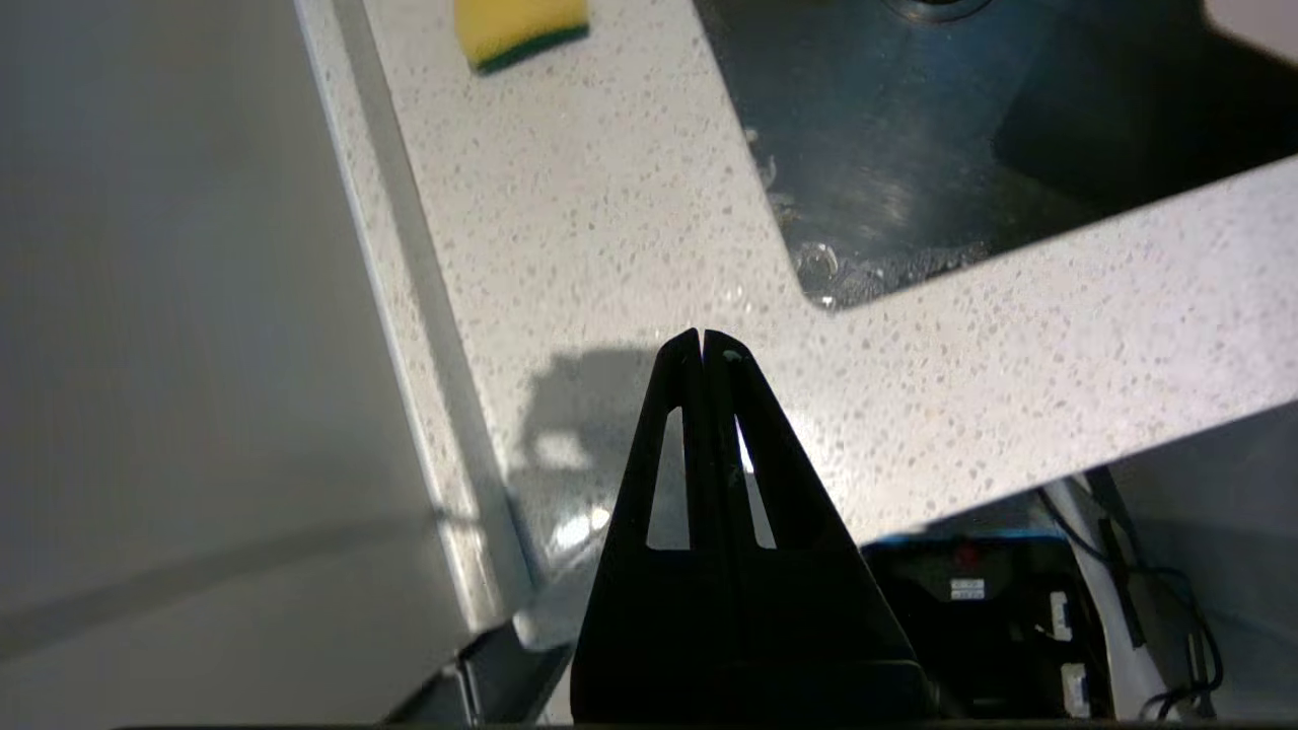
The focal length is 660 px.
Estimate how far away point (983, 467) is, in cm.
27.9
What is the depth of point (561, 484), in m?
0.290
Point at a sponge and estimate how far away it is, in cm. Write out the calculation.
Pixel: (511, 31)
Opposite edges: (457, 35), (580, 35)
Apparent size = 580 − 457 = 123 px
Actual size ≈ 5.7 cm
Distance = focal length × actual size / apparent size = 660 × 5.7 / 123 = 30.6 cm
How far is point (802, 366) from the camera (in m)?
0.289
